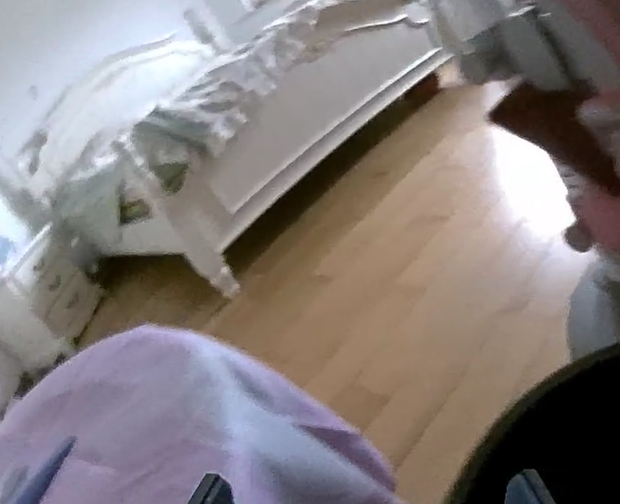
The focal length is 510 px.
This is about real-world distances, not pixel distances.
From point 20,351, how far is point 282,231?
172.7cm

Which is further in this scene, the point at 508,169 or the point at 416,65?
the point at 416,65

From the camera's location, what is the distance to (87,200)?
2598 millimetres

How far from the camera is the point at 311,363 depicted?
49.86 inches

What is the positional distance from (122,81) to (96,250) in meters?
1.344

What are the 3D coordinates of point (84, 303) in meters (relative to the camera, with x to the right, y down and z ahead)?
(-1.329, 0.248, 2.775)

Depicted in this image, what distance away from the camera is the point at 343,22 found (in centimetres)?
210.3

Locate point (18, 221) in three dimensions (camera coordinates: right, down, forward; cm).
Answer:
(-198.6, -30.3, 306.7)

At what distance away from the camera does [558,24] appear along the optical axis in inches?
15.10

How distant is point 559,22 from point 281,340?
46.65 inches

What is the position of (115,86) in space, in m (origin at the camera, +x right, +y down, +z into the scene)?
(-1.436, -1.279, 3.451)

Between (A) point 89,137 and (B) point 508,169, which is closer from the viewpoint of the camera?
(B) point 508,169

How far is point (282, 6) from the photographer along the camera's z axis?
3934 millimetres

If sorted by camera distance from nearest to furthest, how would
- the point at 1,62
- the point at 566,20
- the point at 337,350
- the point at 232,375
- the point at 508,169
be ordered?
the point at 232,375
the point at 566,20
the point at 337,350
the point at 508,169
the point at 1,62

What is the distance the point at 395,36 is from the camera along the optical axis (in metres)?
2.305

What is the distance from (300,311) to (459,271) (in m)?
0.494

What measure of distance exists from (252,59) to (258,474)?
182.8 centimetres

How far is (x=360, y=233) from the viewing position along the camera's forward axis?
168.7 cm

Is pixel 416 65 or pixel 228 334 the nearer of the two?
pixel 228 334

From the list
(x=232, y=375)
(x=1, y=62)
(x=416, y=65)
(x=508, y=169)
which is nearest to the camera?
(x=232, y=375)

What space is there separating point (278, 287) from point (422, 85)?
151.8 cm

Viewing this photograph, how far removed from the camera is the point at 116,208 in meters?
2.222

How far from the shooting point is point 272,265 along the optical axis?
1.857 m
